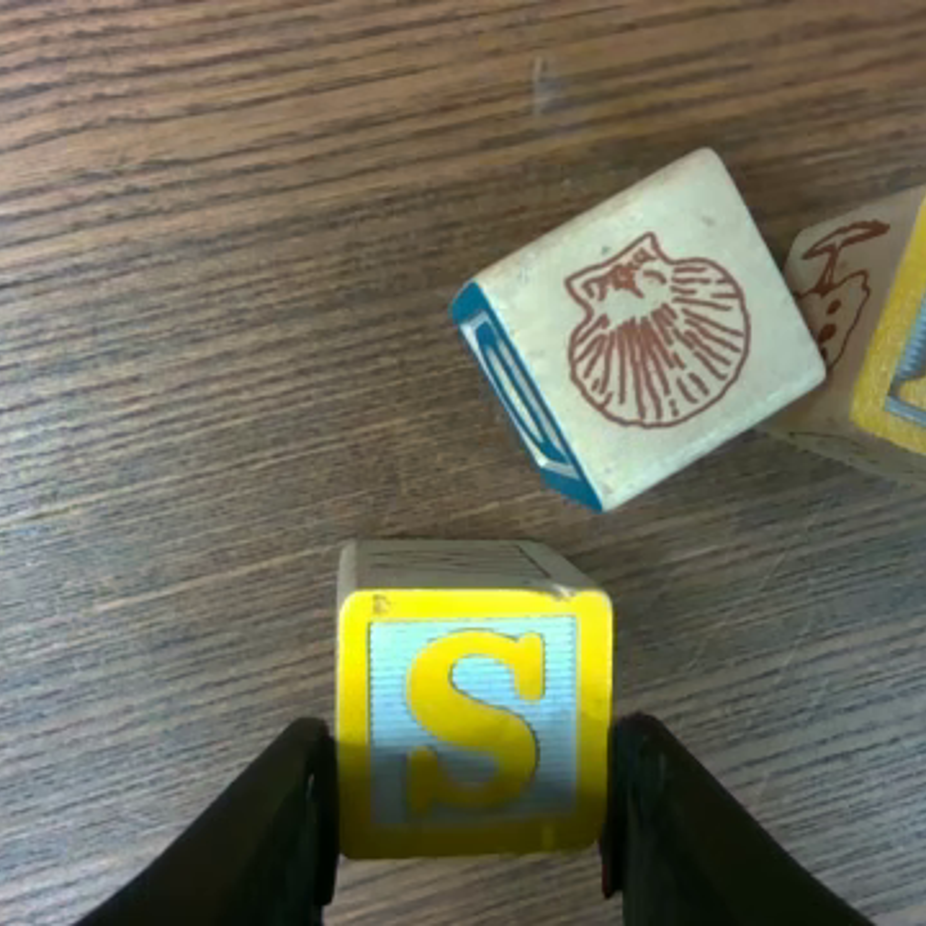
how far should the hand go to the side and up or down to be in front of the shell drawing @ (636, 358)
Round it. Right by 2 centimeters and up by 4 centimeters
